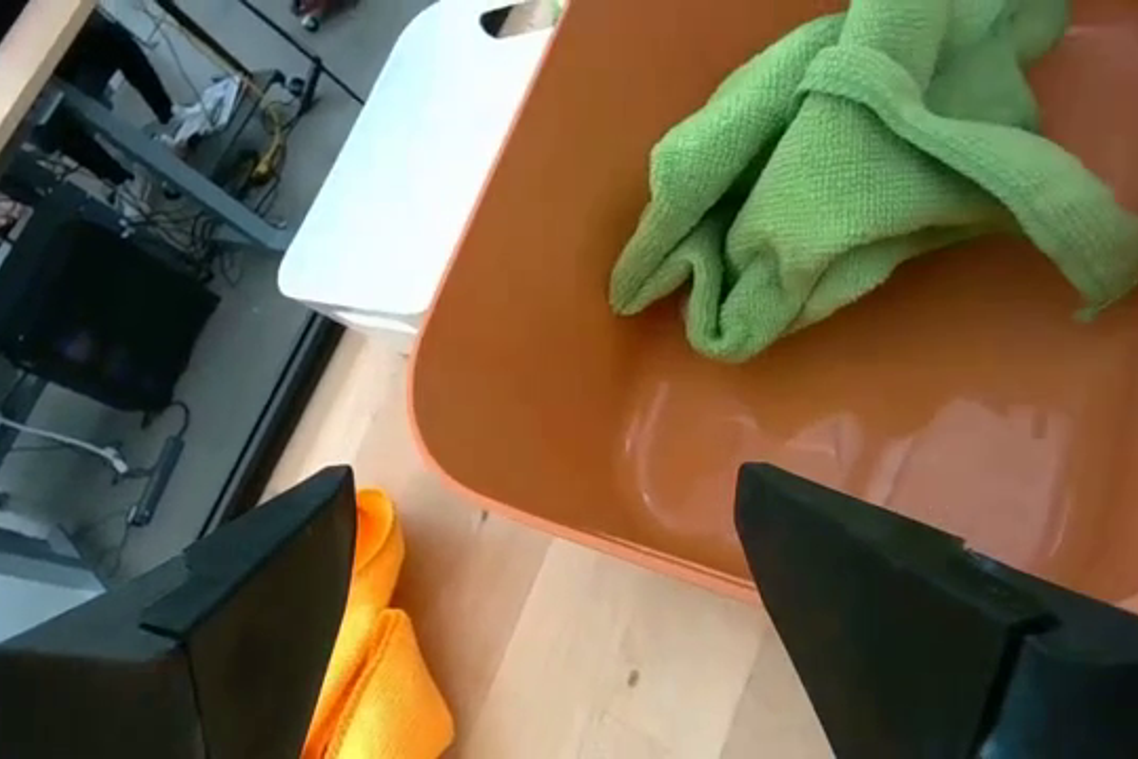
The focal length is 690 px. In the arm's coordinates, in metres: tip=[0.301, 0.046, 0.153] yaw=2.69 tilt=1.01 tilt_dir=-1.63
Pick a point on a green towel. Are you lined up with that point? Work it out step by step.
Green towel: at (860, 154)
Spot straight below the gripper: (770, 664)
Offset right in the image ≈ 0.071 m
Offset up in the image ≈ 0.124 m
Image right, in the arm's axes = (cos(yaw), sin(yaw)) = (cos(2.69), sin(2.69)) = (-0.900, 0.436)
Image up, in the arm's axes = (-sin(yaw), cos(yaw)) = (-0.436, -0.900)
Move = offset right × image right + offset up × image up = 0.071 × (-0.900, 0.436) + 0.124 × (-0.436, -0.900) = (-0.118, -0.081) m
Target = tip + move = (0.301, 0.046) + (-0.118, -0.081) = (0.183, -0.035) m
Length of the move = √((-0.118)² + (-0.081)²) = 0.143 m
Lined up (within 0.02 m)? 0.143 ≥ 0.02, so no
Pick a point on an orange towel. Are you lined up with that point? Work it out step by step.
Orange towel: at (382, 715)
Spot straight below the gripper: (770, 664)
Offset right in the image ≈ -0.141 m
Offset up in the image ≈ -0.011 m
Image right, in the arm's axes = (cos(yaw), sin(yaw)) = (cos(2.69), sin(2.69)) = (-0.900, 0.436)
Image up, in the arm's axes = (-sin(yaw), cos(yaw)) = (-0.436, -0.900)
Move = offset right × image right + offset up × image up = -0.141 × (-0.900, 0.436) + (-0.011) × (-0.436, -0.900) = (0.132, -0.052) m
Target = tip + move = (0.301, 0.046) + (0.132, -0.052) = (0.433, -0.006) m
Length of the move = √(0.132² + (-0.052)²) = 0.142 m
Lined up (within 0.02 m)? 0.142 ≥ 0.02, so no
